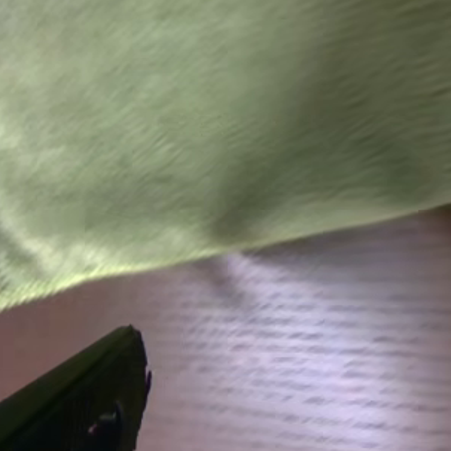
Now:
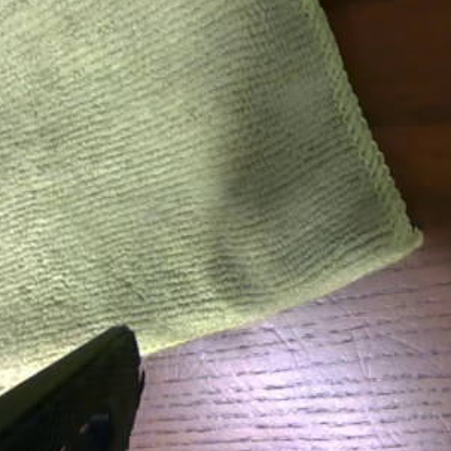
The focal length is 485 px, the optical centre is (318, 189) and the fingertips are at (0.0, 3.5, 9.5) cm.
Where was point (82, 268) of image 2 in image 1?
[197, 139]
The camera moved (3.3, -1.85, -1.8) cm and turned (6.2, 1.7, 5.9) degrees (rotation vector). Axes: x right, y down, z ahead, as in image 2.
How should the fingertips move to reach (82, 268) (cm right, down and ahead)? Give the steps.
Match in image 1: (197, 139)
Lens distortion: small
Corrected for the turn = (197, 139) rotated by (-6.2, -1.7, -5.9) degrees = (180, 205)
Shift in x = 180 - 82 = 98 px
Pixels from centre = 180 - 318 = -138 px
Depth = (focal length * move right - pixels from centre * move ahead) / shift = (485 * 3.3 - (-138) * (-1.8)) / 98 = (1600.5 - 248.4) / 98 = 1352.1 / 98 = 13.8 cm
Right of the camera = (x - centre x) * depth / focal length = (82 - 318) * 13.8 / 485 = -6.7 cm
Down from the camera = (y - centre y) * depth / focal length = (268 - 189) * 13.8 / 485 = 2.2 cm
From the fingertips = (right, down, depth) - fingertips = (-6.7, 2.2, 13.8) - (0.0, 3.5, 9.5) = (-6.7, -1.3, 4.3) cm
If I closed now, would that point be between the fingertips? no
